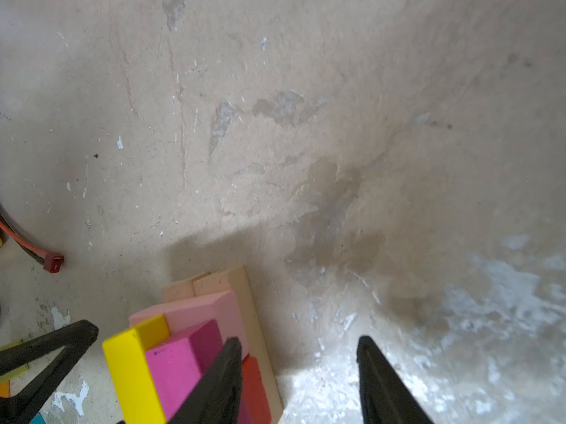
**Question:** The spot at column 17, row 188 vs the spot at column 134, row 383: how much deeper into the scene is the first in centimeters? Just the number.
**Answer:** 13.2

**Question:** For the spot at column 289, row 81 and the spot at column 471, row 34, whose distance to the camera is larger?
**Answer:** spot at column 289, row 81

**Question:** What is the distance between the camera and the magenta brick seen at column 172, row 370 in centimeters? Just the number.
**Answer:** 10.4

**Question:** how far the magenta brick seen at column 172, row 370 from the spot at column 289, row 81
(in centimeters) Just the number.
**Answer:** 12.7

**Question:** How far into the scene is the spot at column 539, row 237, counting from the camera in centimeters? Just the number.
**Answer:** 8.2

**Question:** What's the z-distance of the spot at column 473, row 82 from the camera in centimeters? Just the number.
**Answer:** 8.7

